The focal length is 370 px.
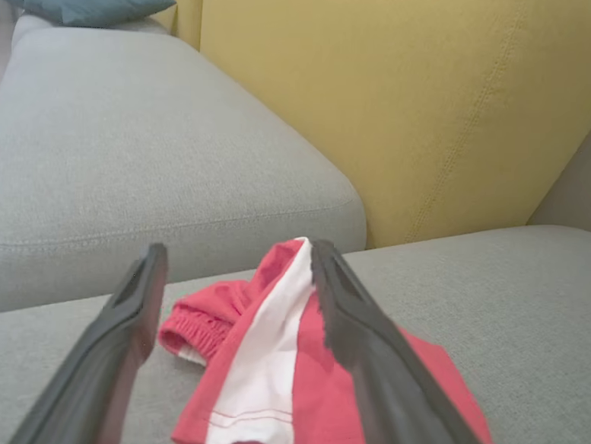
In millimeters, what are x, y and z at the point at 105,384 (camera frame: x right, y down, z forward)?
(-33, 29, 61)

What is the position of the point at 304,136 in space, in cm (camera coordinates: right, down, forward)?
(1.7, -17.6, 77.8)

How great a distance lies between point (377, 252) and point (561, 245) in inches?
10.72

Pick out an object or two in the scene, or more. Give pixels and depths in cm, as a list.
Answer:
- garment (281, 380): 19.5 cm
- yellow backrest (397, 82): 57.6 cm

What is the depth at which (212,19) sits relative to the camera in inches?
46.49

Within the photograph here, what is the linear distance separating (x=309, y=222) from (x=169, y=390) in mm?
339

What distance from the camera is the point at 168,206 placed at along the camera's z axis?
1.431 feet

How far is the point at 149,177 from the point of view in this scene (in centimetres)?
45.4

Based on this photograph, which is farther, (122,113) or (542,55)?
(122,113)

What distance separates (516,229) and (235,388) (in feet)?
1.718

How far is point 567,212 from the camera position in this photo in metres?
0.701

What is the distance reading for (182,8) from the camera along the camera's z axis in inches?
54.18

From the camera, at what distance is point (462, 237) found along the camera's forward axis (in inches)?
20.35

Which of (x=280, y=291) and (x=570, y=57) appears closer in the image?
(x=280, y=291)

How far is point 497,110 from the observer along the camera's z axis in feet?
1.655

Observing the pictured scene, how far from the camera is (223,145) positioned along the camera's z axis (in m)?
0.560

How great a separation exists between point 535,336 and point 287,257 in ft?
0.764

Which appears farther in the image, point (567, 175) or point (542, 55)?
point (567, 175)
